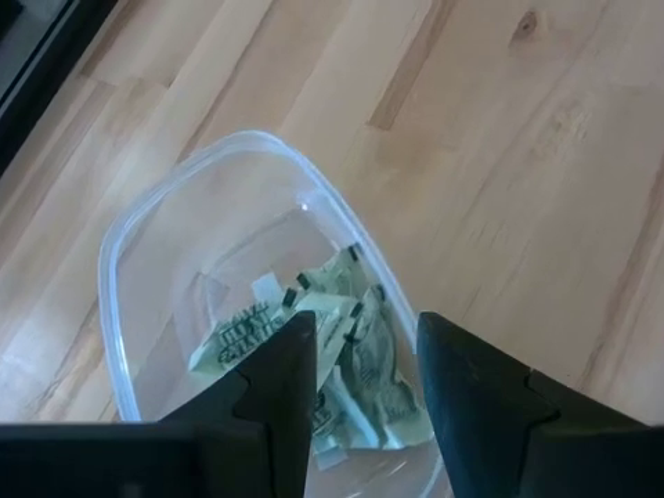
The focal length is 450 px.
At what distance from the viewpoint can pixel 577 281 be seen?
0.156 metres

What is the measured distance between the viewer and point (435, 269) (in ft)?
0.572

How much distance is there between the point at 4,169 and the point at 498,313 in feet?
1.025

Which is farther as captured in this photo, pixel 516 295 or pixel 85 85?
pixel 85 85

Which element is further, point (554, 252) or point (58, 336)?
point (58, 336)

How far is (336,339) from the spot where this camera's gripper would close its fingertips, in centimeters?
4.3

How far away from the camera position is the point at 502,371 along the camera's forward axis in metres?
0.074

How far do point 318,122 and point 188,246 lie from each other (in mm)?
87

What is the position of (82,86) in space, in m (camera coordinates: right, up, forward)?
(-0.163, 0.106, 0.290)

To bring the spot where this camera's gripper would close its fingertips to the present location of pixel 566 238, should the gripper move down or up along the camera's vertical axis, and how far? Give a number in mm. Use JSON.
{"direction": "up", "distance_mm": 24}

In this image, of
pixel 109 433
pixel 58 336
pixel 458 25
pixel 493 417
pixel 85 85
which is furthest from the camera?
pixel 85 85

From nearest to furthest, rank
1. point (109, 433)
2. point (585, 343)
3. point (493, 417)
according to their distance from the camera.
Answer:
point (109, 433) < point (493, 417) < point (585, 343)

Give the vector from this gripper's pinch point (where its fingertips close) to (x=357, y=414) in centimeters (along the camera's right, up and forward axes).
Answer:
(-0.1, -3.4, 3.7)

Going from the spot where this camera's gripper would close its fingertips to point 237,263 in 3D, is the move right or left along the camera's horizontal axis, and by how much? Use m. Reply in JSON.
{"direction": "left", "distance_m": 0.053}

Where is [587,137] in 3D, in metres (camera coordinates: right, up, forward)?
(0.097, 0.043, 0.171)

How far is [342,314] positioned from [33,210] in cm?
22.1

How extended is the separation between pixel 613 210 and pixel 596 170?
0.017 meters

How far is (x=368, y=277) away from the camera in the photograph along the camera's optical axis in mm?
160

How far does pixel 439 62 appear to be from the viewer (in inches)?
8.04

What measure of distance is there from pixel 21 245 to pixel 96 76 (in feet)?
0.384

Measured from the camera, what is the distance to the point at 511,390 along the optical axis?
67mm

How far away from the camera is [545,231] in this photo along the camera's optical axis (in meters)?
0.165

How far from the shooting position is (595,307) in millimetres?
151

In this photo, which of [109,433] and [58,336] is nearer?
[109,433]

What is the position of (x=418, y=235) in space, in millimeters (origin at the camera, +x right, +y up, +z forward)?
(35, 5, 181)

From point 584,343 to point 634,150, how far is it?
0.074m

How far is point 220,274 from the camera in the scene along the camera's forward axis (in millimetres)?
207
